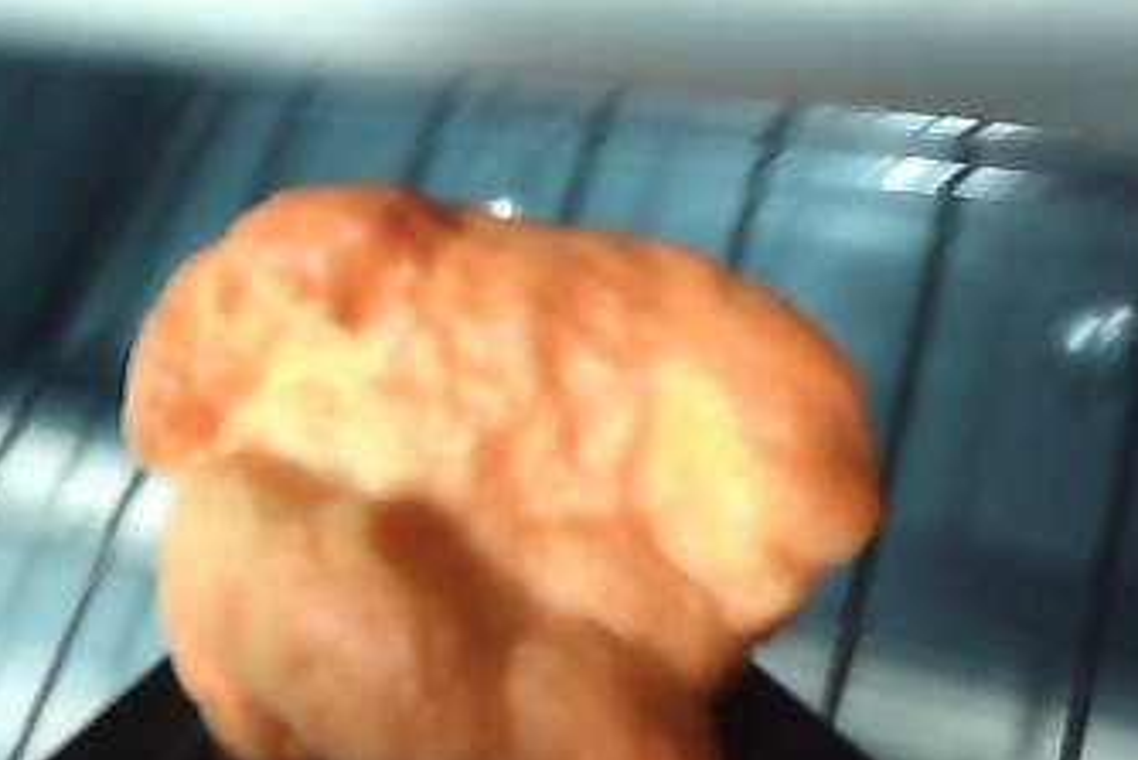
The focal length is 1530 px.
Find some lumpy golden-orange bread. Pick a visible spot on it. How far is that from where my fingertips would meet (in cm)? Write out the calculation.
Where the fingertips would meet: at (455, 650), depth ≈ 12.3 cm
Lumpy golden-orange bread: at (632, 431), depth ≈ 9.4 cm
Forward = object depth − fingertip depth = 9.4 − 12.3 = -2.9 cm
Right of the fingertips ≈ 1.1 cm
Down from the fingertips ≈ -2.0 cm
Total distance = √(forward² + right² + down²) = √((-2.9)² + 1.1² + (-2.0)²) = 3.7 cm
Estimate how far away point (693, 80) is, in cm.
10.1
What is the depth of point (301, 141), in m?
0.286
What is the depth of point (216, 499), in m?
0.093
